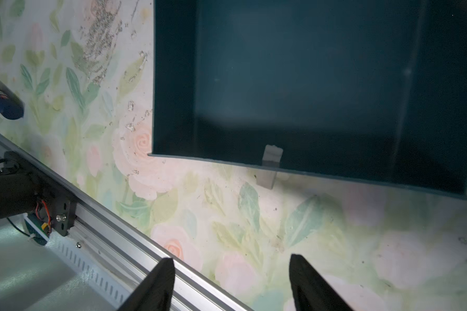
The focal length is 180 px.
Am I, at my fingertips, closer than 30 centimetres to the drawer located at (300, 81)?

yes

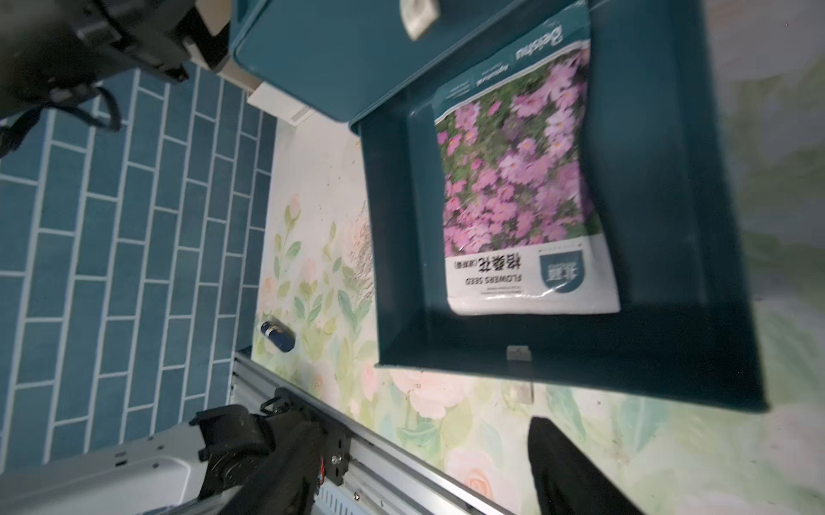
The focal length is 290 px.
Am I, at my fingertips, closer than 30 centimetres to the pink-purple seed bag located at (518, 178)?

yes

